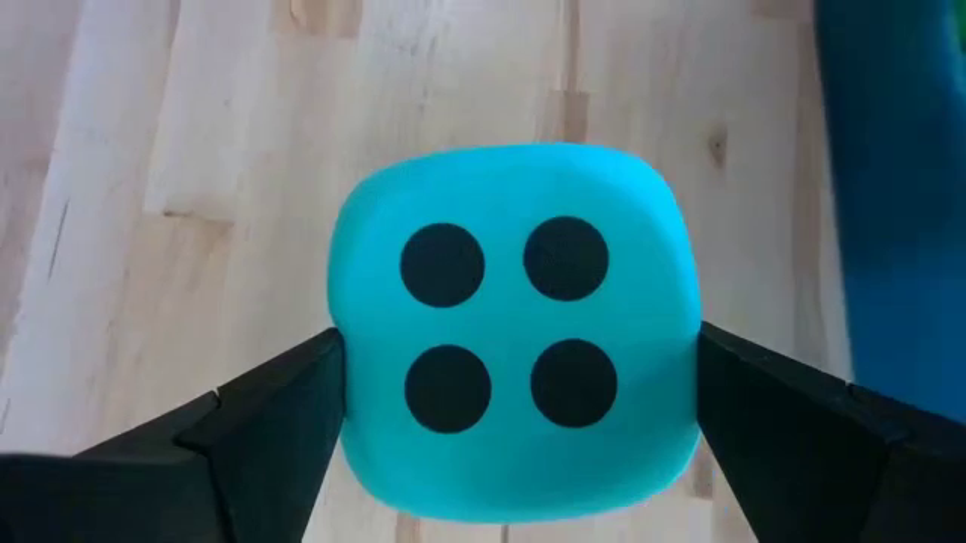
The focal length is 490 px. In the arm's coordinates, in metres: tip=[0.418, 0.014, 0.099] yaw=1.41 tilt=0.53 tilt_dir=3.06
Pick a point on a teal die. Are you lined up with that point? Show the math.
Teal die: pixel (513, 362)
Spot straight below the gripper: (528, 351)
Error right in the picture ≈ -0.004 m
Error up in the picture ≈ -0.003 m
Picture right, in the arm's axes = (cos(yaw), sin(yaw)) = (cos(1.41), sin(1.41)) = (0.160, 0.987)
Picture up, in the arm's axes = (-sin(yaw), cos(yaw)) = (-0.987, 0.160)
Move = error right * picture right + error up * picture up = -0.004 * (0.160, 0.987) + (-0.003) * (-0.987, 0.160) = (0.002, -0.004) m
Goal = tip + move = (0.418, 0.014) + (0.002, -0.004) = (0.420, 0.010) m
Distance to move = sqrt(0.002^2 + (-0.004)^2) = 0.004 m
Lined up (within 0.02 m)? 0.004 < 0.02, so yes
